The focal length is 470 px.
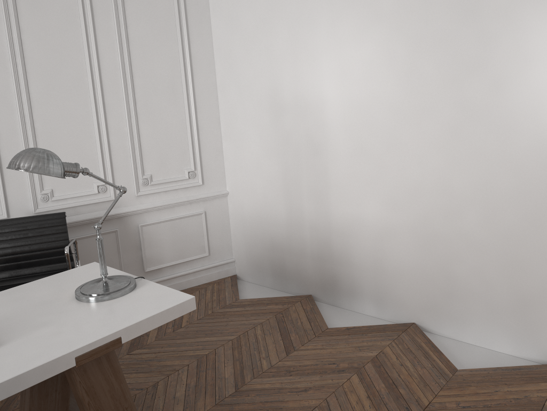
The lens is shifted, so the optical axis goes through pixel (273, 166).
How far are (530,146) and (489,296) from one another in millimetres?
934

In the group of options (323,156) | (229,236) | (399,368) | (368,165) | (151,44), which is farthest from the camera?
(229,236)

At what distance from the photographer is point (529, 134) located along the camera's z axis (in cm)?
256

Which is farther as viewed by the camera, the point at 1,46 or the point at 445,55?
the point at 1,46

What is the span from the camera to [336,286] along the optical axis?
11.9 feet

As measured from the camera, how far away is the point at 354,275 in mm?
3494

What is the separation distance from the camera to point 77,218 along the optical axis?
363cm

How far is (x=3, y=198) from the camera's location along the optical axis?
336 cm

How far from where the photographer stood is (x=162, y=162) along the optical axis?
157 inches

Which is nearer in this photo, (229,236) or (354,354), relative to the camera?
(354,354)

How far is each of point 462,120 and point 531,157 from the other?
426 millimetres

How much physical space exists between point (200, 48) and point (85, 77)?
99cm

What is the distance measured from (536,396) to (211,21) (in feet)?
11.5

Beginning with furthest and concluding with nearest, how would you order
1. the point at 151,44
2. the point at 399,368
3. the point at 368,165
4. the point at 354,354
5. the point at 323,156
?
the point at 151,44
the point at 323,156
the point at 368,165
the point at 354,354
the point at 399,368

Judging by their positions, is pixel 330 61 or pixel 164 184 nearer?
pixel 330 61

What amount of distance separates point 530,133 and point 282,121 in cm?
177

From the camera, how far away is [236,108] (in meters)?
4.06

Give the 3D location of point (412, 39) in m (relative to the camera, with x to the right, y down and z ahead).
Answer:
(0.86, -0.79, 2.92)

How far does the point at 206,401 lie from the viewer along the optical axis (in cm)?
253

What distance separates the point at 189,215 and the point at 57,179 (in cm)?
112

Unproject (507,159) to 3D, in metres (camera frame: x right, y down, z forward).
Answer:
(1.32, -0.04, 2.65)

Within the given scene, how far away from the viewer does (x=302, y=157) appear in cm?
365

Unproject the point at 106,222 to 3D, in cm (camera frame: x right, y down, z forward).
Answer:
(-133, 44, 377)
